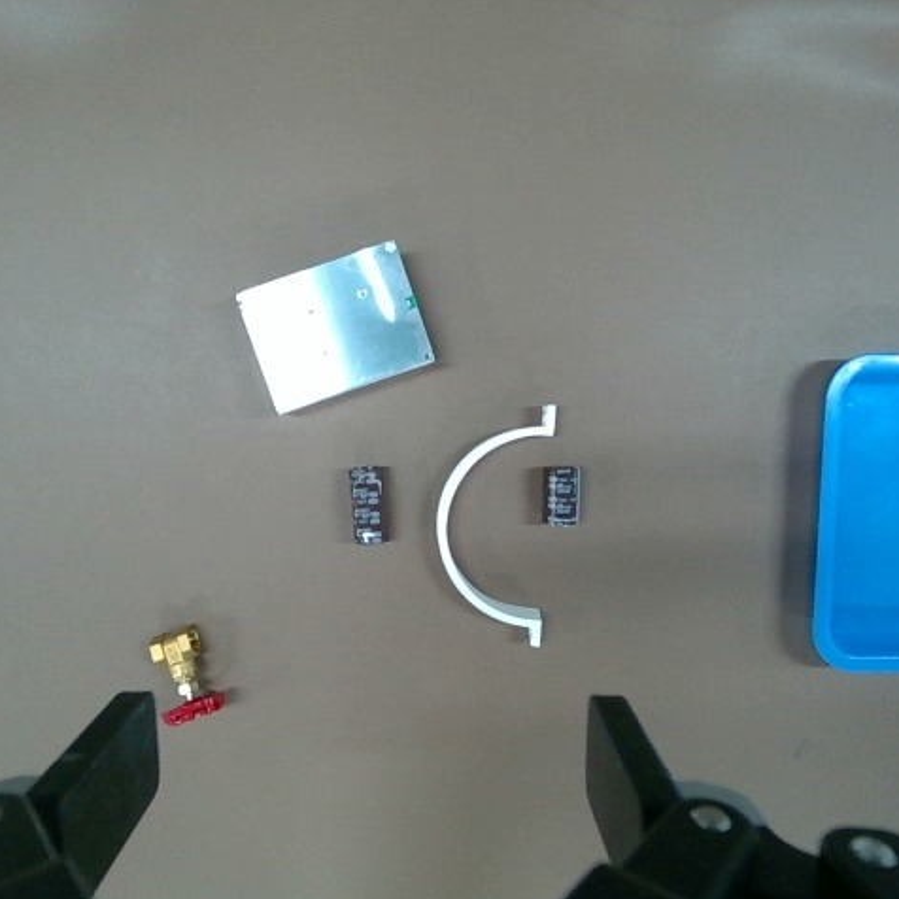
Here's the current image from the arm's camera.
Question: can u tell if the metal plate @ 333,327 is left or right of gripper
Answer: left

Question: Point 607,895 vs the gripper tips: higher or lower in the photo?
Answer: lower

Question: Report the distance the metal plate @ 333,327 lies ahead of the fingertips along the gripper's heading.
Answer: 0.414 m

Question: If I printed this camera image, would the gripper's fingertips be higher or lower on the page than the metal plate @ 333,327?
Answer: lower

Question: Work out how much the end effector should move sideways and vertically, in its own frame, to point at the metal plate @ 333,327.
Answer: left: 0.056 m, up: 0.128 m

